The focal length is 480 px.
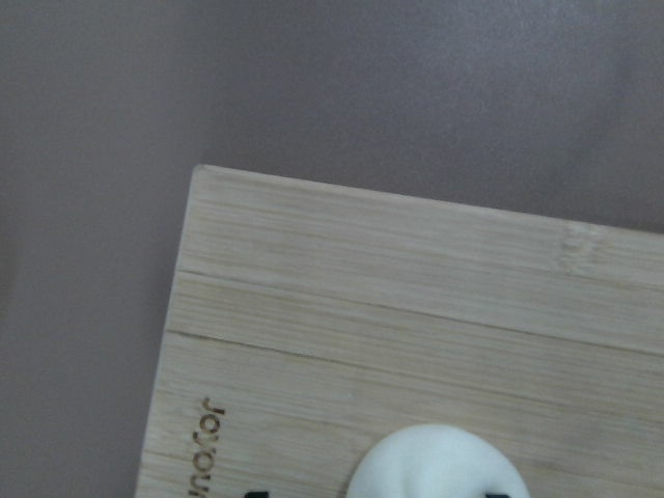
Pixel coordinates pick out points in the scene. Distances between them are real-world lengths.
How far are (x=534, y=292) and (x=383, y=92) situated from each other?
97 millimetres

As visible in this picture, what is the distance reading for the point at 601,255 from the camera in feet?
0.563

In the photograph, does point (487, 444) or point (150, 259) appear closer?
point (487, 444)

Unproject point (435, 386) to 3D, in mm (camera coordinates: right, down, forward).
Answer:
(37, 50, 173)

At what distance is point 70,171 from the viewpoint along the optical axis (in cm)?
20.3

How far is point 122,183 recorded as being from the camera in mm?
200

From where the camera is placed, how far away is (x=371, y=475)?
6.43 inches

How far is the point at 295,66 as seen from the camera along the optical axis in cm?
19.8

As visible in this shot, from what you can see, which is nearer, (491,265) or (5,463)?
(491,265)

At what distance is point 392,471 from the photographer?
0.160 meters

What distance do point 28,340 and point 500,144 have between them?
20.9 centimetres

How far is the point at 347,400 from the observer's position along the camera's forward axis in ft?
0.574

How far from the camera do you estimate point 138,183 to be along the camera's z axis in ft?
0.656

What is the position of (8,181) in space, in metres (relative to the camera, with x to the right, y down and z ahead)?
(-0.139, -0.028, 0.204)

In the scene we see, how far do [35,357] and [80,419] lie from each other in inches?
1.27

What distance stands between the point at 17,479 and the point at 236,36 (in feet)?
0.672

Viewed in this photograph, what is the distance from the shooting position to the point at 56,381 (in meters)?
0.198

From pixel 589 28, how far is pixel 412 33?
0.069 metres

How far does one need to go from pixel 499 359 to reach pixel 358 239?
6.7cm

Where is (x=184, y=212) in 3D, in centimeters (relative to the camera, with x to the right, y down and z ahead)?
(-6.1, -1.5, 19.7)
